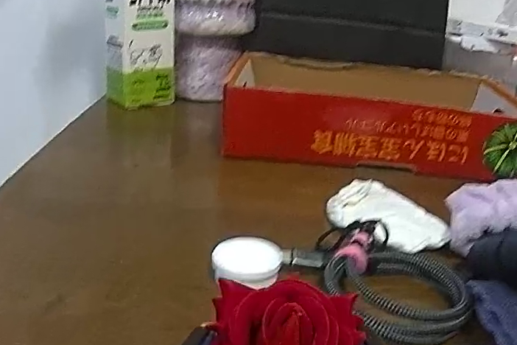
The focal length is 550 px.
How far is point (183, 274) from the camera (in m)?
0.33
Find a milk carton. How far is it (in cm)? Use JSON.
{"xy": [139, 37], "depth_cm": 65.0}
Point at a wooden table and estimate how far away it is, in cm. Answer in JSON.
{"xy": [111, 229], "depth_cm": 37.6}
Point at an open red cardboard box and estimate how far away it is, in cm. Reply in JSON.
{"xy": [378, 125], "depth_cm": 50.8}
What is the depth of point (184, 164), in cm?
50.9
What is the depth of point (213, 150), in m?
0.54
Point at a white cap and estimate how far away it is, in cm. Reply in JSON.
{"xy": [247, 261], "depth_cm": 31.7}
